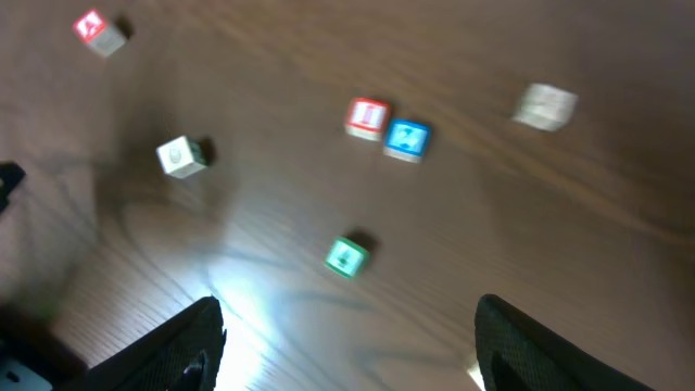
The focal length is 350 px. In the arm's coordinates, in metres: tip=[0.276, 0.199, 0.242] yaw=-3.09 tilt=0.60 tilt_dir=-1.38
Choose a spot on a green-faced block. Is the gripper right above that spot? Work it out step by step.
Green-faced block: pixel (345, 259)
Going straight down, the gripper lands at: (369, 272)
Gap right in the image ≈ -0.020 m
Gap up in the image ≈ 0.013 m
Image right, in the arm's axes = (cos(yaw), sin(yaw)) = (cos(-3.09), sin(-3.09)) = (-0.999, -0.052)
Image up, in the arm's axes = (-sin(yaw), cos(yaw)) = (0.052, -0.999)
Move = gap right × image right + gap up × image up = -0.020 × (-0.999, -0.052) + 0.013 × (0.052, -0.999) = (0.021, -0.012) m
Target = tip + move = (0.276, 0.199) + (0.021, -0.012) = (0.297, 0.187) m
Distance to move = √(0.021² + (-0.012)²) = 0.024 m
Lined up (within 0.02 m)? 0.024 ≥ 0.02, so no
